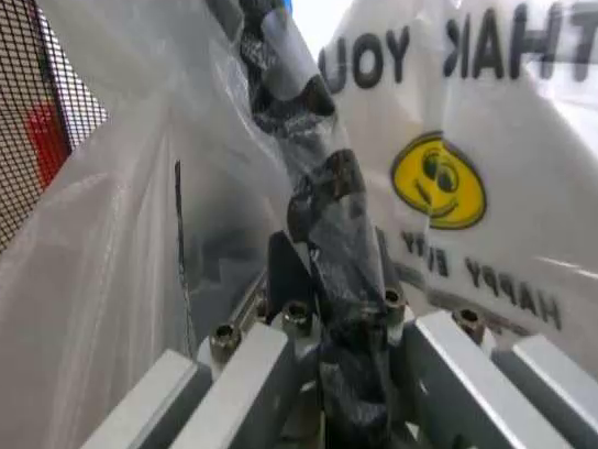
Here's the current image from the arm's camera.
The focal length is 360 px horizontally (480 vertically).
Query: Depth of the point at (413, 101) from the viewer in centimeters? Leave out the unit.
Result: 31.8
Query: Depth of the point at (435, 3) from the viewer in centimeters? Leave out the unit.
Result: 29.1
Query: Depth of the point at (583, 39) from the viewer in centimeters? Leave out the unit.
Result: 21.3
